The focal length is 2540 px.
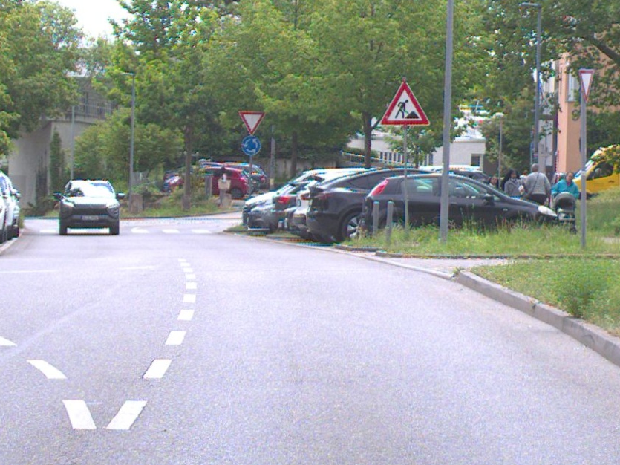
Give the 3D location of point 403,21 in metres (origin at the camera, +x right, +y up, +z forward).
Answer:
(2.33, 5.25, 63.49)

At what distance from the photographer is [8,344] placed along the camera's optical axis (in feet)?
62.0

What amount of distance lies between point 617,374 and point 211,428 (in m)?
4.40

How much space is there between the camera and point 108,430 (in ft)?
43.0

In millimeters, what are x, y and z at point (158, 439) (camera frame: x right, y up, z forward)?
(-750, -1020, 12694)

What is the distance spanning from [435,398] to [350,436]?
219 cm

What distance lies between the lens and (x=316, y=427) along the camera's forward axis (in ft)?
43.9

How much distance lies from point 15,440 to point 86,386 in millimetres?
2766

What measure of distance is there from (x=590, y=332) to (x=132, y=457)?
850cm

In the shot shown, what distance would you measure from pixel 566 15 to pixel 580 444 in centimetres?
6679

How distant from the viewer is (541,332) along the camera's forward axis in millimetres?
20905

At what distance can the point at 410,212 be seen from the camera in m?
46.9

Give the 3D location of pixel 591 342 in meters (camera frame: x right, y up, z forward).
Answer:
(2.17, -0.85, 19.59)

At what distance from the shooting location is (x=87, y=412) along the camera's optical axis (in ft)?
45.7

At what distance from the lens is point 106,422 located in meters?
13.5

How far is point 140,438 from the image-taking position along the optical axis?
12.8 meters

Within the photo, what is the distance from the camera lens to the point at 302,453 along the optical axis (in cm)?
1223
